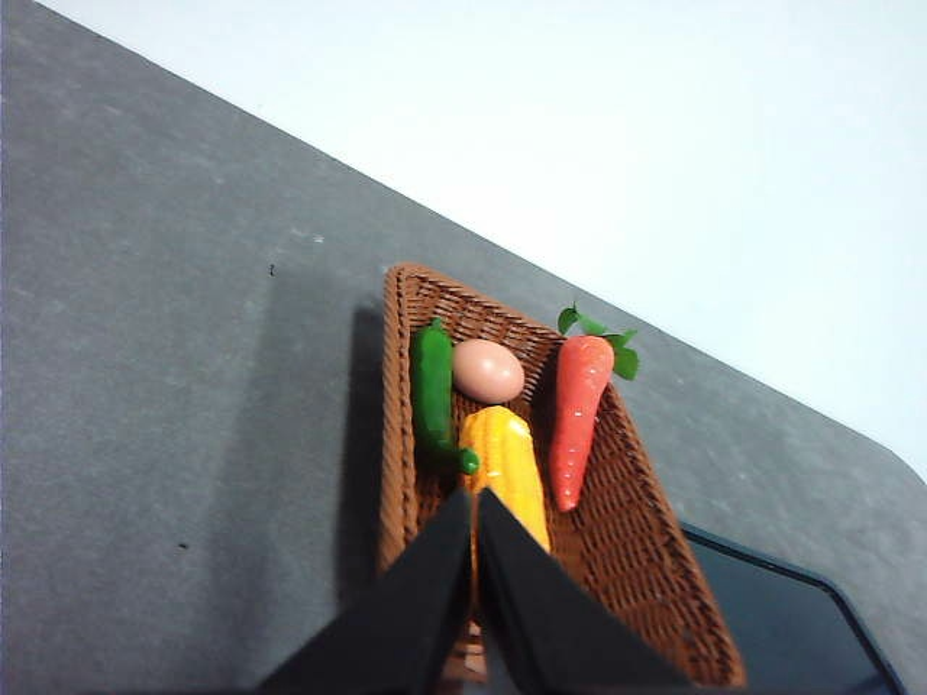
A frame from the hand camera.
What is the separation between the fingertips and the green vegetable located at (432,382), in centimeters? Leave out the unit.
30
